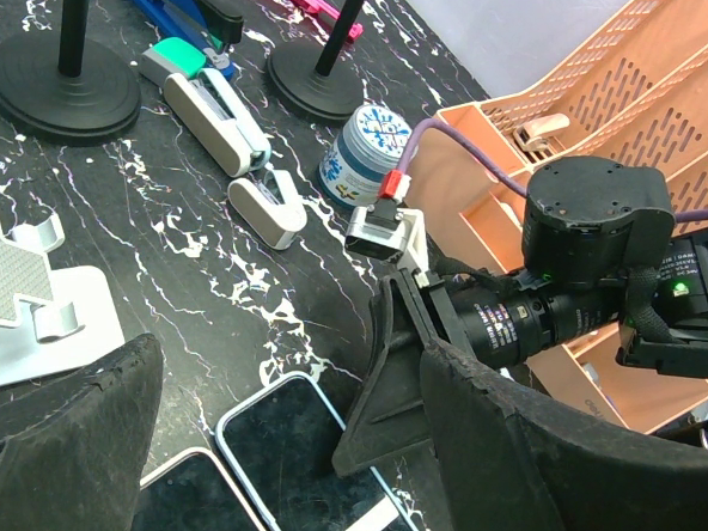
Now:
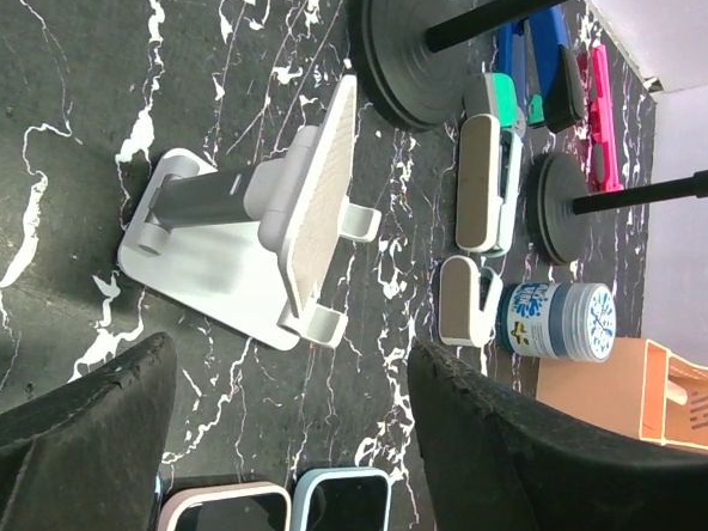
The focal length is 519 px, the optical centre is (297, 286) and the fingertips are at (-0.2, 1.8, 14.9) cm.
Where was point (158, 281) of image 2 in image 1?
out of view
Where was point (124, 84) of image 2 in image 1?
out of view
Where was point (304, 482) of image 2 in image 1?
[219, 429]
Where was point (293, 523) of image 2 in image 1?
[227, 464]
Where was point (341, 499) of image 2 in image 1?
[259, 421]
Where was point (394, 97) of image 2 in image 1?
[76, 129]
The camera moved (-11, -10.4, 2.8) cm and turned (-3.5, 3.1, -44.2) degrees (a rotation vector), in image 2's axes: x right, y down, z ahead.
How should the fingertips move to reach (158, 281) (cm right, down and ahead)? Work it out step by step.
In image 1: out of view, so can't triangulate
Estimated depth ≈ 23.4 cm
Right of the camera = (x − centre x) × depth ÷ focal length = (158 − 297) × 23.4 ÷ 519 = -6.3 cm
Down from the camera = (y − centre y) × depth ÷ focal length = (281 − 286) × 23.4 ÷ 519 = -0.2 cm
From the fingertips = (right, down, depth) − fingertips = (-6.3, -0.2, 23.4) − (-0.2, 1.8, 14.9) = (-6.1, -2.0, 8.5) cm
Between the fingers? no
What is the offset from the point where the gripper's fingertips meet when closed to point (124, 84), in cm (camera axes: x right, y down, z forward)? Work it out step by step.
In image 1: out of view, so can't triangulate
Estimated depth ≈ 23.1 cm
Right of the camera = (x − centre x) × depth ÷ focal length = (124 − 297) × 23.1 ÷ 519 = -7.7 cm
Down from the camera = (y − centre y) × depth ÷ focal length = (84 − 286) × 23.1 ÷ 519 = -9.0 cm
From the fingertips = (right, down, depth) − fingertips = (-7.7, -9.0, 23.1) − (-0.2, 1.8, 14.9) = (-7.5, -10.8, 8.2) cm
Between the fingers? no
